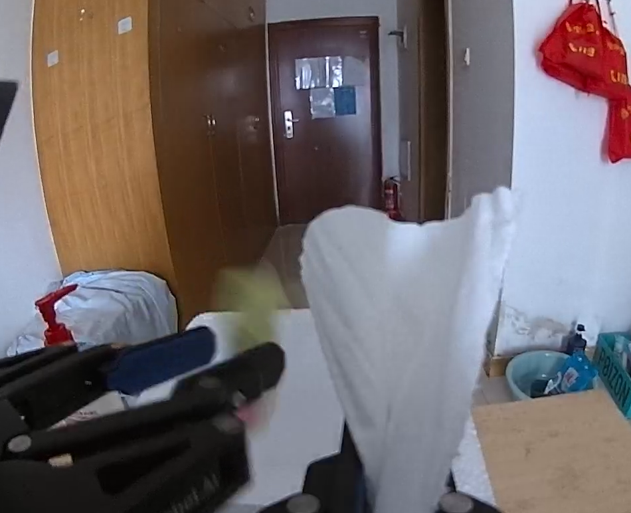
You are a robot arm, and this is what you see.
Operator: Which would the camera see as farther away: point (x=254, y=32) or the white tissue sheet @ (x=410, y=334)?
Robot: point (x=254, y=32)
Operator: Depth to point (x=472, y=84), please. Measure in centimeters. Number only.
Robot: 154.7
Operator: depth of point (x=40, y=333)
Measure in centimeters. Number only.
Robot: 117.6
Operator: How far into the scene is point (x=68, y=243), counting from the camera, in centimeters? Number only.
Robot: 150.8
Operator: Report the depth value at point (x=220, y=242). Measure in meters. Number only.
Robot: 2.166
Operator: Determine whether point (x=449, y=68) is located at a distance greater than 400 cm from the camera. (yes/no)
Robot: no
